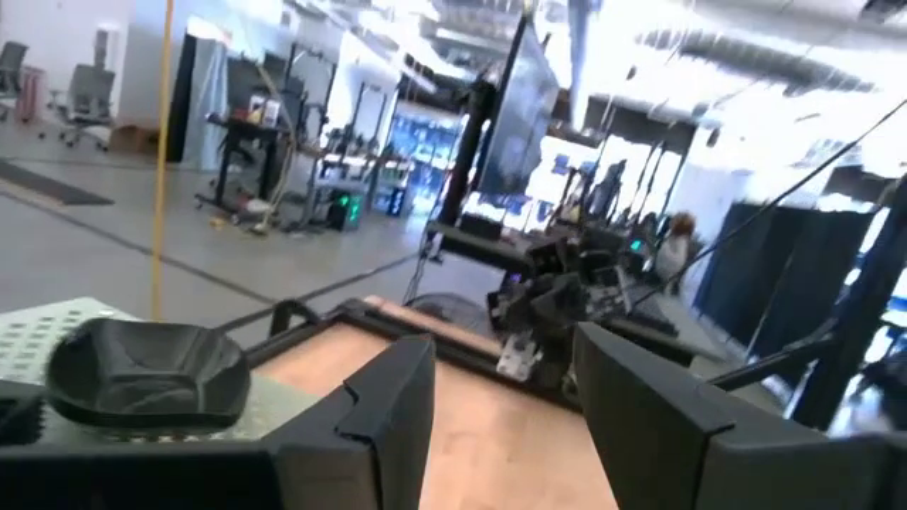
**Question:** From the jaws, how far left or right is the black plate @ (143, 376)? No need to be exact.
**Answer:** 16 centimetres to the left

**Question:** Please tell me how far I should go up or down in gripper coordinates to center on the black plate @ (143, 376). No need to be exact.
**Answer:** 7 centimetres down

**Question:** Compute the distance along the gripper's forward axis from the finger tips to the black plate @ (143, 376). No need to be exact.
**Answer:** 9 centimetres

